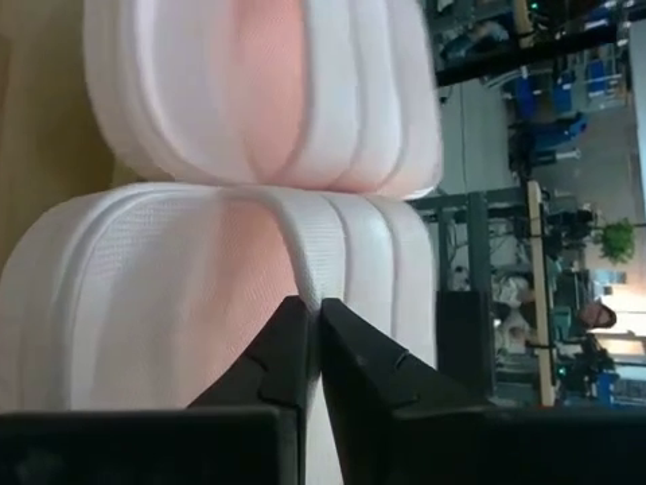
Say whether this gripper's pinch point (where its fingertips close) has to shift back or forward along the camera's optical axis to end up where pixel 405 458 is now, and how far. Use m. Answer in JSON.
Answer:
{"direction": "back", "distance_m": 0.054}

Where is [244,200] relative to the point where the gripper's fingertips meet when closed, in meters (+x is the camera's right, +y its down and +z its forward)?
(-0.020, -0.029, 0.002)

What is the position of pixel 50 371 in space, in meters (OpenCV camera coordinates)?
(-0.053, 0.025, 0.081)

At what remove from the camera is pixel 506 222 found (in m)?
2.773

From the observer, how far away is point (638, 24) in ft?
15.006

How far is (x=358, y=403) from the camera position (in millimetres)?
73

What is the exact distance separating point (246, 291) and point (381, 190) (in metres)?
0.068

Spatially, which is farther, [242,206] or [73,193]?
[73,193]

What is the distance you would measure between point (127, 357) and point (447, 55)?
11.962 feet

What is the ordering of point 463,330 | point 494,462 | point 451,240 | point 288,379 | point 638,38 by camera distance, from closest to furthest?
point 494,462 → point 288,379 → point 463,330 → point 451,240 → point 638,38

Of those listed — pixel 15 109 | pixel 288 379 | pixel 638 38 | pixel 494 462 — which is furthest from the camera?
pixel 638 38

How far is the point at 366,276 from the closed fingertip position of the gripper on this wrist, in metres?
0.020

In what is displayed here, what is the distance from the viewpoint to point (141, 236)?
9.7 cm

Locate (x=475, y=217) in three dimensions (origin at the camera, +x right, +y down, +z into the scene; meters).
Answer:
(0.902, -0.150, 2.714)

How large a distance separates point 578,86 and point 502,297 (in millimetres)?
3265

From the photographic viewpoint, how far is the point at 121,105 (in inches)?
3.85

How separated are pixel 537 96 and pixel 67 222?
18.546ft

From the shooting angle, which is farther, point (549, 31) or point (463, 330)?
point (549, 31)

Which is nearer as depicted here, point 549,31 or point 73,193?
point 73,193

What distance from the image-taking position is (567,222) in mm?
2634

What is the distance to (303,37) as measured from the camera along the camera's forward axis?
0.128 m

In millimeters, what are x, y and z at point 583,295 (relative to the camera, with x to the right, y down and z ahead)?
(1538, 315, 2755)

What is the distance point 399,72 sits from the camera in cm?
16.4

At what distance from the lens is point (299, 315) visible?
0.301 ft

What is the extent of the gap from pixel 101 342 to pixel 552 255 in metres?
2.889

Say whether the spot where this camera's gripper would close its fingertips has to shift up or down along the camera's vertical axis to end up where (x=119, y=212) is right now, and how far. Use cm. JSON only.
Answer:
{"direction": "up", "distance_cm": 2.4}

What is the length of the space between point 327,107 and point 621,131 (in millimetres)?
5356
